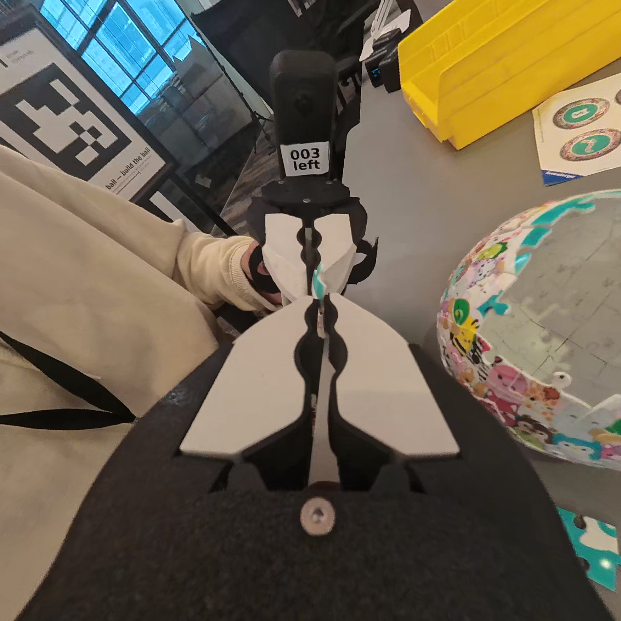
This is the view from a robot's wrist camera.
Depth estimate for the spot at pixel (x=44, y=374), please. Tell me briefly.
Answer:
0.237 meters from the camera.
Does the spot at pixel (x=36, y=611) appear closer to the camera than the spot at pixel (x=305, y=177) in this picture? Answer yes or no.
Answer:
Yes.
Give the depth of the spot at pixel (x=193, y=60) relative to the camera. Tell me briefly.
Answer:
Estimated at 3.916 meters.
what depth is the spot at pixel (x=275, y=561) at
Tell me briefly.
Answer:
The camera is 0.043 meters from the spot at pixel (x=275, y=561).
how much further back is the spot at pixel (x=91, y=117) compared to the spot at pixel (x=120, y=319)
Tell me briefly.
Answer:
Something like 0.303 meters.
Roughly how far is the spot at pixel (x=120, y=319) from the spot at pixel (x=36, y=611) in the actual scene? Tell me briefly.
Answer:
Just about 0.292 meters.
